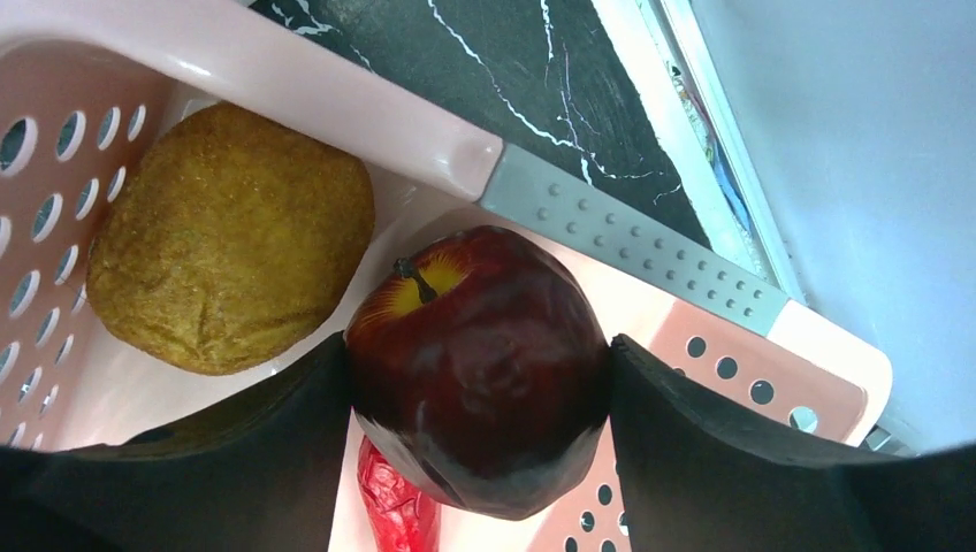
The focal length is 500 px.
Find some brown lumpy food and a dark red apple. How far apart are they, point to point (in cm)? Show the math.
Brown lumpy food: pixel (230, 236), depth ~ 10.2 cm
Dark red apple: pixel (483, 358), depth ~ 10.7 cm
Gap across the image ~ 5.8 cm
Depth gap = 10.7 - 10.2 = 0.5 cm
Straight-line distance = sqrt(gap across the image**2 + depth gap**2) = sqrt(5.8**2 + 0.5**2) = 5.8 cm
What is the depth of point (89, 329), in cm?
12.7
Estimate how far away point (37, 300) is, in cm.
9.3
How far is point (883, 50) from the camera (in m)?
0.151
